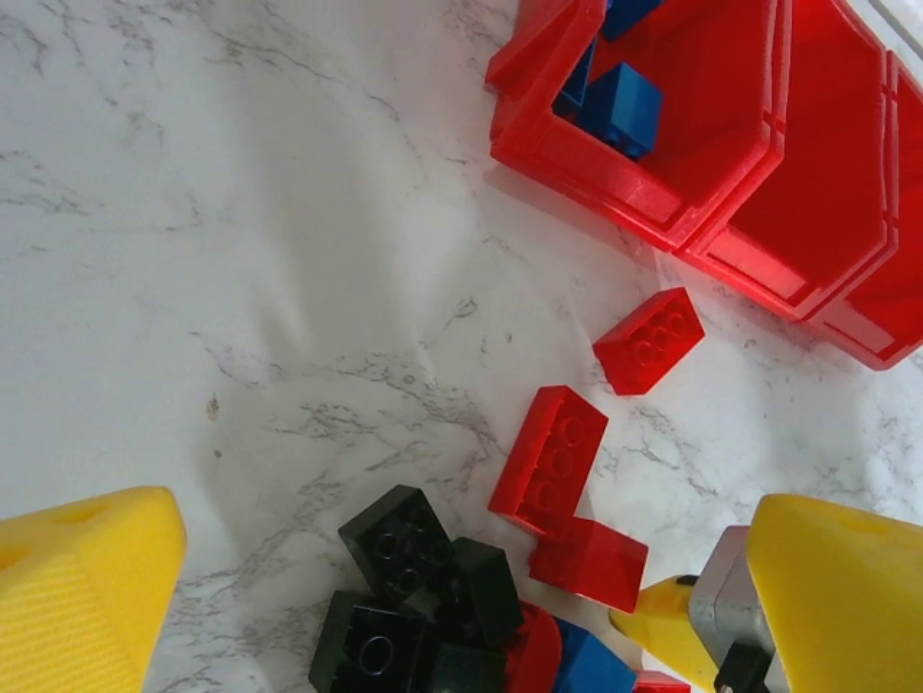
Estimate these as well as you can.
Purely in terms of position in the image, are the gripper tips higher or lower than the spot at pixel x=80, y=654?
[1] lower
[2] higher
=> 2
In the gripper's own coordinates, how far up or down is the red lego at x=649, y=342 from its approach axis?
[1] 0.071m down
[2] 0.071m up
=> 1
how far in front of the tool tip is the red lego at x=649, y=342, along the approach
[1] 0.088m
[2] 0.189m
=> 2
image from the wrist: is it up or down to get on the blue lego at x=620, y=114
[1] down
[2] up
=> 2
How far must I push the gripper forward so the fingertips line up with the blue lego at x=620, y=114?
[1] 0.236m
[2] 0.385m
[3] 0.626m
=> 1
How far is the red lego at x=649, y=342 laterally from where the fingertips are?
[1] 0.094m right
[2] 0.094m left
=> 1
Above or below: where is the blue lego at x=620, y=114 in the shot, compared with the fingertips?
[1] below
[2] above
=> 2
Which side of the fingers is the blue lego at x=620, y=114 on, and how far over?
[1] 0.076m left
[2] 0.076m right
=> 2
